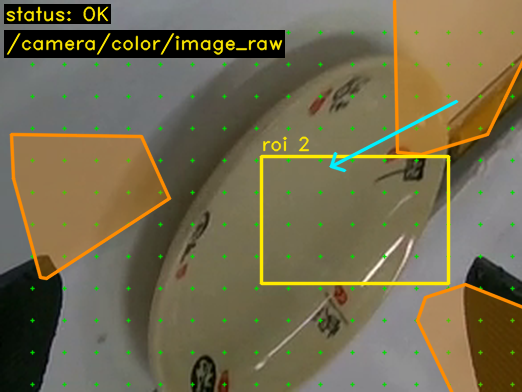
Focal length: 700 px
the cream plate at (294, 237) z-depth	0.271 m
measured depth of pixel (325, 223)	0.282 m
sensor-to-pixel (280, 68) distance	0.219 m
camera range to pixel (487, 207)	0.398 m
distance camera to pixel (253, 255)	0.256 m
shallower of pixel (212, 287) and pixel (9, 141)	Pixel (9, 141)
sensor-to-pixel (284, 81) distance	0.224 m
